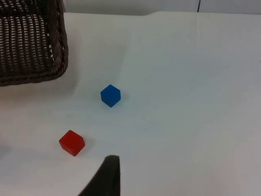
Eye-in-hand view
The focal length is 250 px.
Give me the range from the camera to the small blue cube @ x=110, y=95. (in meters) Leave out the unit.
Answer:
0.49
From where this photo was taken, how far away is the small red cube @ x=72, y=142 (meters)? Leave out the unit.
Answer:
0.42
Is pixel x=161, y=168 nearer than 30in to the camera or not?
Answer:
Yes
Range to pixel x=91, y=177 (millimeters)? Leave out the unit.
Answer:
413
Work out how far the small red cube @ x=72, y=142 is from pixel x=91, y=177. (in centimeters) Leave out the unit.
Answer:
7
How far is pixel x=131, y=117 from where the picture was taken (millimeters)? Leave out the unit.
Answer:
490
